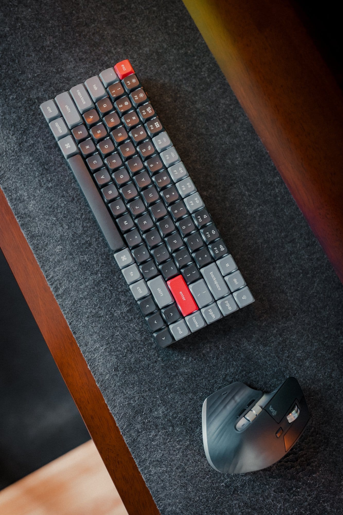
Prompt: Tell me how far into the scene the shift key near <68, 109> sits, measured from the camera. [centimeters] A rough figure will do.
Response: 56cm

Prompt: Could you estimate how far the wireless mouse near <252, 426> is from the camera in centimeters? A rough figure will do.
Response: 53cm

Prompt: How far is the mechanical keyboard near <146, 204> from me, looking through this camera in centimeters? A rough figure will do.
Response: 55cm

